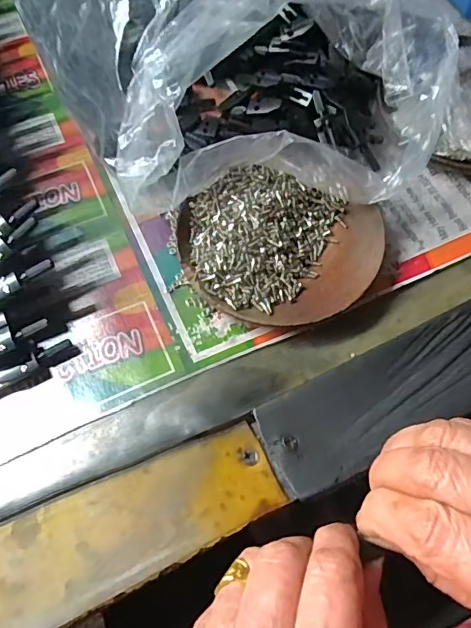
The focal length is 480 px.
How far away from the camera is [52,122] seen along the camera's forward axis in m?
0.331

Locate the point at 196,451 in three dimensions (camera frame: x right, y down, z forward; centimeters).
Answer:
(-1.9, 6.9, 24.2)

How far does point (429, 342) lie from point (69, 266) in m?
0.207

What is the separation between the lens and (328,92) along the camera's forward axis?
0.317 meters

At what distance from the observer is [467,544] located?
6.07 inches

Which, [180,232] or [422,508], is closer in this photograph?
[422,508]

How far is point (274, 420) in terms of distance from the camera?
0.787 ft

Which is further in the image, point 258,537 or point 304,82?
point 258,537

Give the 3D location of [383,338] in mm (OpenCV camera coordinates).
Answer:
(81, 13, 266)

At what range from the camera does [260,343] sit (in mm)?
264

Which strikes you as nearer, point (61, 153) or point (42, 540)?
point (42, 540)

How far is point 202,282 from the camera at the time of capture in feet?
0.865

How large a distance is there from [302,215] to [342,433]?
12.5cm

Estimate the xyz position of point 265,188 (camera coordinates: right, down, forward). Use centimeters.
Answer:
(1.7, -7.2, 28.0)

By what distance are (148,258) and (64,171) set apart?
8.9 cm

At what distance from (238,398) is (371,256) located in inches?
4.27

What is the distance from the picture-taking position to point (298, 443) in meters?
0.235

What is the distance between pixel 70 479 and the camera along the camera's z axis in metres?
0.233

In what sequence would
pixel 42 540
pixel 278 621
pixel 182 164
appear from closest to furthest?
1. pixel 278 621
2. pixel 42 540
3. pixel 182 164

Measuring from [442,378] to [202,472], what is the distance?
5.18 inches

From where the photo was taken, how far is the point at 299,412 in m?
0.242

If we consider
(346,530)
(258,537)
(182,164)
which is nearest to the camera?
(346,530)

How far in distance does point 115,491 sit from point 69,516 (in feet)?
0.077
